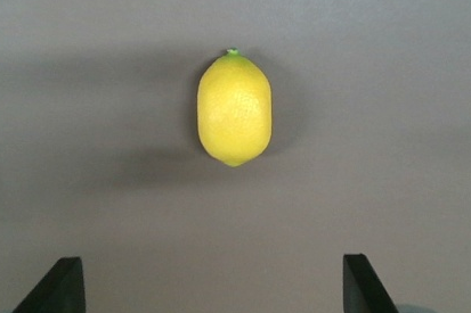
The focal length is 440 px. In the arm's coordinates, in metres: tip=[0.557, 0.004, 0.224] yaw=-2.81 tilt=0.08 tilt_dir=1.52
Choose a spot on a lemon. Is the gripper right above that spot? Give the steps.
Lemon: at (235, 110)
Going straight down, the gripper lands at: (233, 137)
Gap right in the picture ~ 0.003 m
Gap up in the picture ~ 0.020 m
Picture right, in the arm's axes = (cos(yaw), sin(yaw)) = (cos(-2.81), sin(-2.81)) = (-0.946, -0.326)
Picture up, in the arm's axes = (-sin(yaw), cos(yaw)) = (0.326, -0.946)
Move = gap right * picture right + gap up * picture up = 0.003 * (-0.946, -0.326) + 0.020 * (0.326, -0.946) = (0.004, -0.020) m
Target = tip + move = (0.557, 0.004) + (0.004, -0.020) = (0.561, -0.016) m
Length of the move = sqrt(0.004**2 + (-0.020)**2) = 0.02040 m
Lined up (within 0.02 m)? 0.02040 >= 0.02, so no
